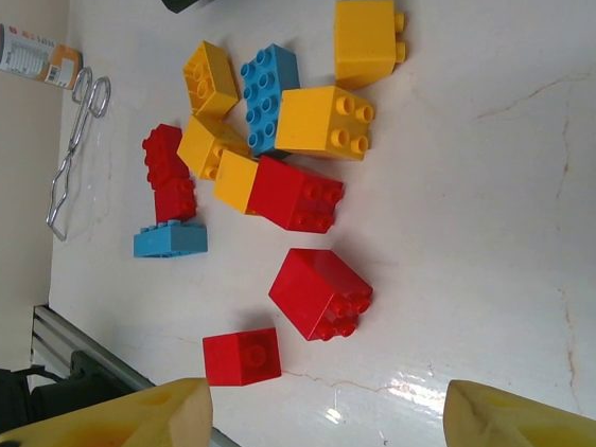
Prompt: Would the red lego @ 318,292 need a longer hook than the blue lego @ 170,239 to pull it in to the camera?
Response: no

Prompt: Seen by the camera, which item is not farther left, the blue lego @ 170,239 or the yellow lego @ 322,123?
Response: the yellow lego

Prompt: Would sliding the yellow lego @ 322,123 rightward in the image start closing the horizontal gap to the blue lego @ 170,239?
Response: no

